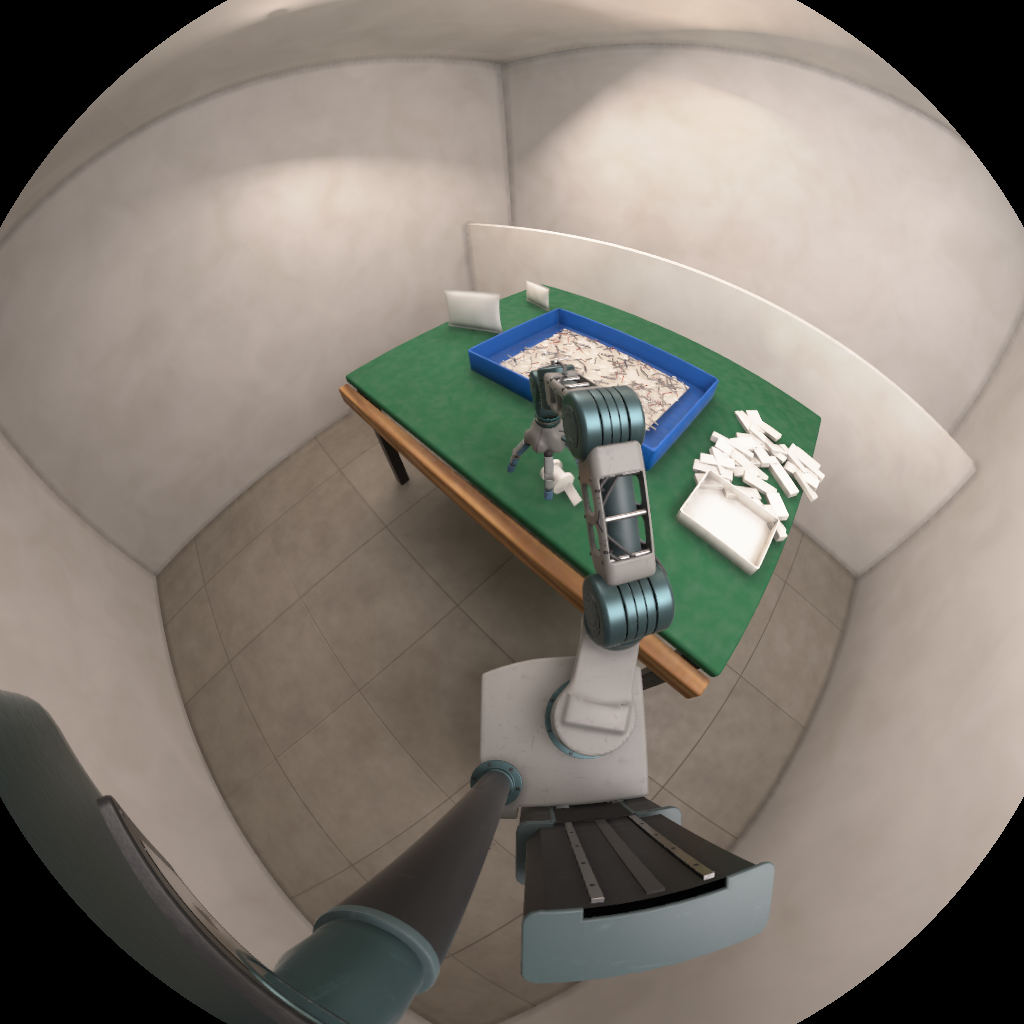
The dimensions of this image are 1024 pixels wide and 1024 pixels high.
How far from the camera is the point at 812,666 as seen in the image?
1.18 metres

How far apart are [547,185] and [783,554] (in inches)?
112.93

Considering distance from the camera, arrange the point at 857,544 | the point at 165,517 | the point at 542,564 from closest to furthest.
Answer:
the point at 542,564, the point at 857,544, the point at 165,517

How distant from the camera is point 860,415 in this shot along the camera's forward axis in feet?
3.29

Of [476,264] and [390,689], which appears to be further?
[476,264]

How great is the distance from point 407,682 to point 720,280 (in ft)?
7.54

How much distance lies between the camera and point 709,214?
4.086 feet

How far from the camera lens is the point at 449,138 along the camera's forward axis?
4.501ft

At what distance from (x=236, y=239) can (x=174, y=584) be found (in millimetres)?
2193

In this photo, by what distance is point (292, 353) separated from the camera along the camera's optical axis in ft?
5.79

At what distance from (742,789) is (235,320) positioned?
134.73 inches

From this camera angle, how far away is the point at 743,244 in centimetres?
123.9

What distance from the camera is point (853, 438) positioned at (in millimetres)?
1088

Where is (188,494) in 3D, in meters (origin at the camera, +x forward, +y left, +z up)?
(1.652, 2.153, 0.116)

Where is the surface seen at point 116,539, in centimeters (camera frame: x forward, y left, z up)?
(126.7, 262.8, -18.3)

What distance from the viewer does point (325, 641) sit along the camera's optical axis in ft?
4.71

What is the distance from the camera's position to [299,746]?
114.0cm

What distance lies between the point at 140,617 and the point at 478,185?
370.2cm

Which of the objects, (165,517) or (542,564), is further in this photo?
(165,517)

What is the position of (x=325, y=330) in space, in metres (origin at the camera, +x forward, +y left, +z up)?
(1.839, 1.196, 1.164)

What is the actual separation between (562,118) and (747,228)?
1402mm

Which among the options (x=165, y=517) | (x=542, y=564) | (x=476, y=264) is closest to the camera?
(x=542, y=564)

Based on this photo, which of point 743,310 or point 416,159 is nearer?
point 743,310
